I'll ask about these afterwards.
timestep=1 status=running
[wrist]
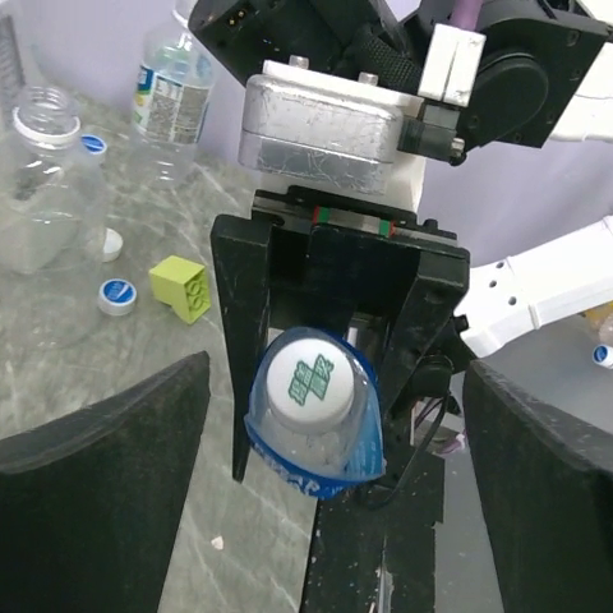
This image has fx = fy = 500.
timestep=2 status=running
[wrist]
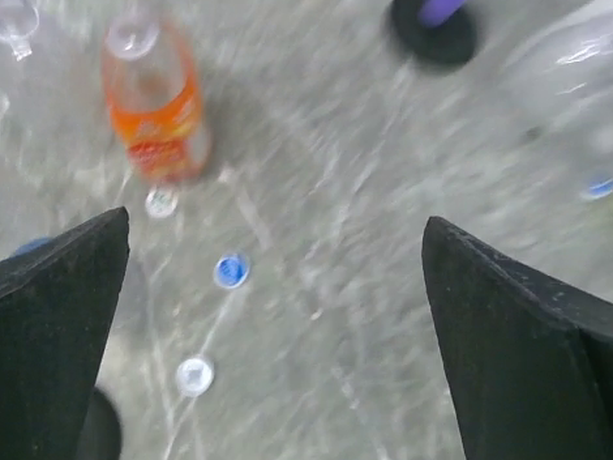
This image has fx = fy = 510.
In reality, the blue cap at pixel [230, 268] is 3.2 centimeters wide.
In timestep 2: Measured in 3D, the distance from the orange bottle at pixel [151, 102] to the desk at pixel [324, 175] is 21.4 centimeters.
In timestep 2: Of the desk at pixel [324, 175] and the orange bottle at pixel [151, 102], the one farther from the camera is the desk.
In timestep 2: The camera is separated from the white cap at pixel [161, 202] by 49.1 centimeters.
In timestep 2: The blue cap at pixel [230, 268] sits 47.9 centimeters from the camera.
